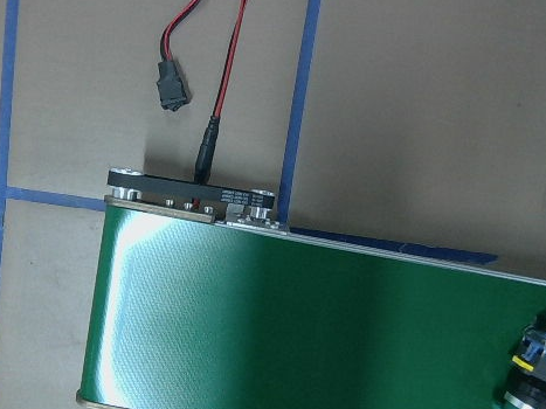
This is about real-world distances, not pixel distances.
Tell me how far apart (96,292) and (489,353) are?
0.29 meters

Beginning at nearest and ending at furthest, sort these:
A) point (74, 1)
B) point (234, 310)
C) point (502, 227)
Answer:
point (234, 310) → point (74, 1) → point (502, 227)

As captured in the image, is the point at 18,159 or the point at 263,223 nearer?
the point at 263,223

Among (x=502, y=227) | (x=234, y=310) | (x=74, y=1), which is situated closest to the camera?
(x=234, y=310)

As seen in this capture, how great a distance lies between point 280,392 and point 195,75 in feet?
0.85

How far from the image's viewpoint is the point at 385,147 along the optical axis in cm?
45.8

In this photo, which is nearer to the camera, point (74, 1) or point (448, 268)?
point (448, 268)

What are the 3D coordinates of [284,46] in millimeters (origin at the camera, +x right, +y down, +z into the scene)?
(9, -128, 448)

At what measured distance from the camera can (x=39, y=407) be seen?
471 mm

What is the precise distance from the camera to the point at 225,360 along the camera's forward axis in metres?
0.40

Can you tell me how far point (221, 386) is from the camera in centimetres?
39.7

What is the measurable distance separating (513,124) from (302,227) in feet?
0.63

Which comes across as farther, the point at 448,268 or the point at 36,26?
the point at 36,26

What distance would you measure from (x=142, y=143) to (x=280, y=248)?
0.15m

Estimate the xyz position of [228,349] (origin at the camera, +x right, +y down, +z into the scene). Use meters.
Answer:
(-0.033, 0.108, 0.396)

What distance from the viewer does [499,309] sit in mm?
401

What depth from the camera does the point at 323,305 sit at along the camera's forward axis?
15.60 inches

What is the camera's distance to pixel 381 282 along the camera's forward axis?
39.6 cm

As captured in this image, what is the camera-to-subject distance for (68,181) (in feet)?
1.49

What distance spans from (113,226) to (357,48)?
0.786 feet

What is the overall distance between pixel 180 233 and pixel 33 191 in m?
0.15

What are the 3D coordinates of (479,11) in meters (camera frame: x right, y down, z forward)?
(0.165, -0.154, 0.450)

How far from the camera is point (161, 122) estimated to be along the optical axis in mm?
450
